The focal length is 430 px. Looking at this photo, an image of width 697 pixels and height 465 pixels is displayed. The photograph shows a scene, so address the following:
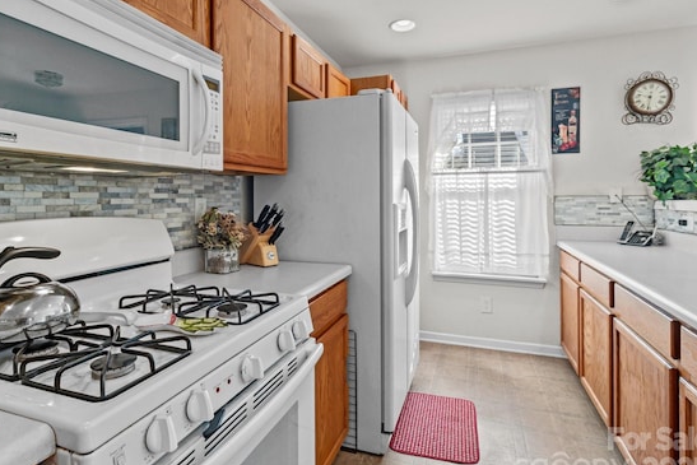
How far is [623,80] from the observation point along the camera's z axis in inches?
125

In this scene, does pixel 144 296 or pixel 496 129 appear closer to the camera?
pixel 144 296

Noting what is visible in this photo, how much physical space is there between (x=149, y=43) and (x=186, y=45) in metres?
0.16

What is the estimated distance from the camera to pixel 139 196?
5.15 ft

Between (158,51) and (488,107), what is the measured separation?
111 inches

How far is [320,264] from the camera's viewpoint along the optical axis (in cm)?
208

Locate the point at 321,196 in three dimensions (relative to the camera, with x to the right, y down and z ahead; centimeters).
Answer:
(-14, -18, 211)

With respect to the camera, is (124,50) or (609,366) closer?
(124,50)

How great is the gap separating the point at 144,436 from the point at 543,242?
324cm

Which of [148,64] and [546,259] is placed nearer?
[148,64]

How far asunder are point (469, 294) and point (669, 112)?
1909 mm

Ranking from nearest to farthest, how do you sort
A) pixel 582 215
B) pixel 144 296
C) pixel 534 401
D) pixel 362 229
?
pixel 144 296
pixel 362 229
pixel 534 401
pixel 582 215

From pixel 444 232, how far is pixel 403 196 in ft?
4.72

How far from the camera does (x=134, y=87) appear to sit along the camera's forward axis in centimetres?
109

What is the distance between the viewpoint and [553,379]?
9.65 feet

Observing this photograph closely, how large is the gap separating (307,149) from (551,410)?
2013mm

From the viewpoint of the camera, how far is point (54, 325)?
2.92 feet

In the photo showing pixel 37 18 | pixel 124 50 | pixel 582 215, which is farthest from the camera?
pixel 582 215

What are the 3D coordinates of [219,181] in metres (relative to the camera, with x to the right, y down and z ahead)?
(-0.64, -0.25, 2.08)

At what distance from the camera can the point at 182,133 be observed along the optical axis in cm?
125

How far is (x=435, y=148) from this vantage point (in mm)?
3530

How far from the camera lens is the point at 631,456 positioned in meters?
1.77

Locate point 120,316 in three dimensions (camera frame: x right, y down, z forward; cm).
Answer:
(-61, 22, 111)
